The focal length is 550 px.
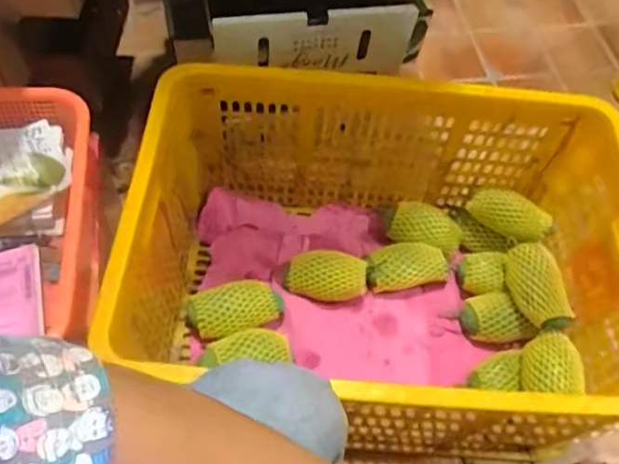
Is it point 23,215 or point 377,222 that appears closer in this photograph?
point 23,215

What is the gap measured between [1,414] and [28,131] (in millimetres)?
636

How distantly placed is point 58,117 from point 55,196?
13.3 cm

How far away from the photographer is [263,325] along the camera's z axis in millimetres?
806

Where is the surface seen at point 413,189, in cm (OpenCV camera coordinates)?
(17.2, -7.1, 91.2)

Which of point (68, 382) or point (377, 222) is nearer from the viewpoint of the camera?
point (68, 382)

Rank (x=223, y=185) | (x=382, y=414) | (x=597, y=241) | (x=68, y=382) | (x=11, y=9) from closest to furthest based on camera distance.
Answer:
(x=68, y=382)
(x=382, y=414)
(x=11, y=9)
(x=597, y=241)
(x=223, y=185)

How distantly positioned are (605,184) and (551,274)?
0.475 feet

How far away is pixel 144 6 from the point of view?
3.845 feet

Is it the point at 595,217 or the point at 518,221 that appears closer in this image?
the point at 595,217

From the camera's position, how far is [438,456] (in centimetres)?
79.2

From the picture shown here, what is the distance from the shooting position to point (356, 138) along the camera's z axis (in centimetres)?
80.9

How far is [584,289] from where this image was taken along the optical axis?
762 mm

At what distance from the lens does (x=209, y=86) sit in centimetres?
72.3

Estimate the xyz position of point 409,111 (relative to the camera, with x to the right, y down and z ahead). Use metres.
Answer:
(0.138, -0.167, 0.754)

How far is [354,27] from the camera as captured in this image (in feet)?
2.450

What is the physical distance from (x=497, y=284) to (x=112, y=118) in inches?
28.65

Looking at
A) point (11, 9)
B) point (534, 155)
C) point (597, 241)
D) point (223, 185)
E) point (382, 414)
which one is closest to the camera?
point (382, 414)

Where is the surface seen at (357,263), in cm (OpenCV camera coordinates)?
(7.2, 4.6, 83.4)

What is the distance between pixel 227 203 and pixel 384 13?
385 millimetres

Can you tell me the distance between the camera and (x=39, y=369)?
21.1 cm

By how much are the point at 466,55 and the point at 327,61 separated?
51.1 cm

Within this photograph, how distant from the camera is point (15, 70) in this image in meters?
0.743
